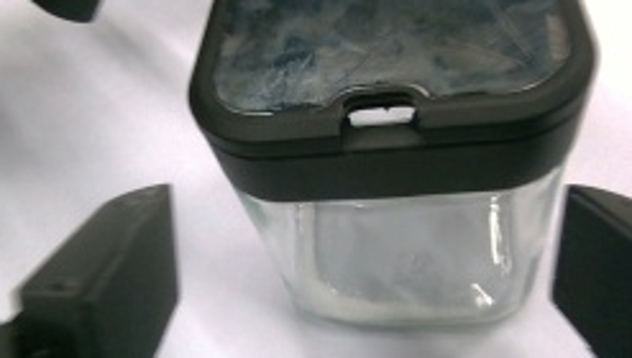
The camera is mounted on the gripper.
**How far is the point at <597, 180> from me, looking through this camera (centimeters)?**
17.6 cm

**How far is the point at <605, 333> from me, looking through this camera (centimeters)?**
8.5 cm

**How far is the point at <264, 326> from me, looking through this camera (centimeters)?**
16.7 cm

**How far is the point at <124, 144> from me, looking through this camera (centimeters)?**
22.9 cm

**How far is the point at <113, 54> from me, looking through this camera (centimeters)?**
26.9 cm

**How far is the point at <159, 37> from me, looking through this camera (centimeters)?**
27.1 cm

